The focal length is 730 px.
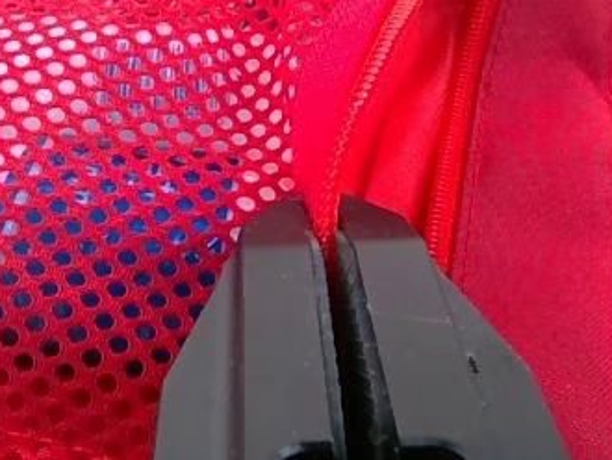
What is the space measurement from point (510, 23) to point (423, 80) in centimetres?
3.1

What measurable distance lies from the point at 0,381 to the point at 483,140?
87 millimetres

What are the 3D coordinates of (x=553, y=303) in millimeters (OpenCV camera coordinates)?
(40, 12, 124)

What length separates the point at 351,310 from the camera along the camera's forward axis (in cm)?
7.0

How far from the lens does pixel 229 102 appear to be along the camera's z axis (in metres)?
0.121

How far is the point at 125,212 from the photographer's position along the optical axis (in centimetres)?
10.8

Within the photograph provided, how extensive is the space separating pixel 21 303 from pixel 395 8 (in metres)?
0.076

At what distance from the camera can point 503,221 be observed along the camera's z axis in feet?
0.414

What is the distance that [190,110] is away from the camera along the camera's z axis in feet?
0.389

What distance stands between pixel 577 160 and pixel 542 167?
0.011 metres

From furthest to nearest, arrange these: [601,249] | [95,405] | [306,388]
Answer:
[601,249] → [95,405] → [306,388]

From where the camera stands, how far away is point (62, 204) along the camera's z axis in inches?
4.17

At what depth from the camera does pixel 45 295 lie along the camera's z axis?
100 mm

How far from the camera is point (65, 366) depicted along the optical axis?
98 mm

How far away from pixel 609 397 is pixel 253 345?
0.078 m

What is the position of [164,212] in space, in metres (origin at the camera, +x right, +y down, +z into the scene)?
(-0.021, -0.003, 0.109)

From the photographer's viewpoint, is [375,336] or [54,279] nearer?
[375,336]

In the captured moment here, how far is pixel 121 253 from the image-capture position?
0.344 feet

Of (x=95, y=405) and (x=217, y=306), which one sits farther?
(x=95, y=405)

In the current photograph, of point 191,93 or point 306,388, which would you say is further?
point 191,93

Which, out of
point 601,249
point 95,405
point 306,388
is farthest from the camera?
point 601,249

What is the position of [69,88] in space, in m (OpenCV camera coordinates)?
(-0.039, -0.023, 0.116)

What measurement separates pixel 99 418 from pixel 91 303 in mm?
16
